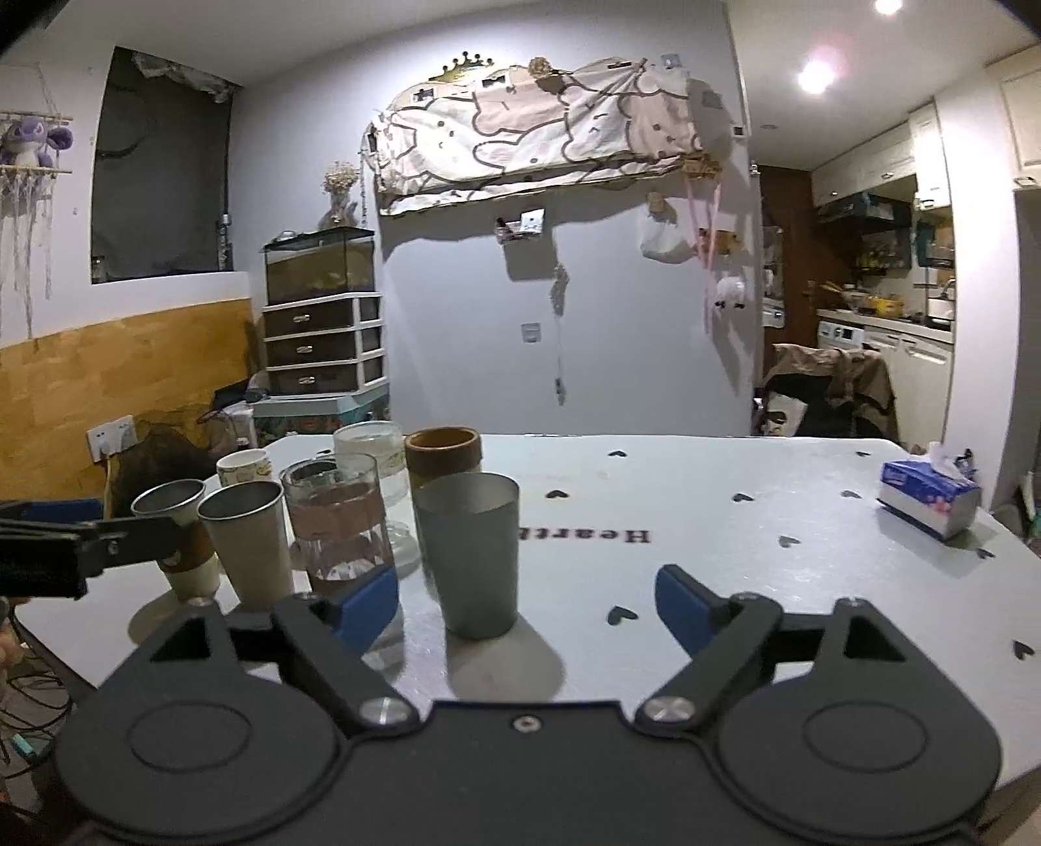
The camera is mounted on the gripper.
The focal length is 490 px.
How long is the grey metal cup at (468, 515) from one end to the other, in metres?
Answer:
0.125 m
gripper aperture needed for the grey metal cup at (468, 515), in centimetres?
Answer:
6.7 cm
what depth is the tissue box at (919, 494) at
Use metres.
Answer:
0.417 m
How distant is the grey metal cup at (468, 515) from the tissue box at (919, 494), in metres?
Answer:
0.489 m
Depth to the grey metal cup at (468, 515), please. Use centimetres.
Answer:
30.6 cm
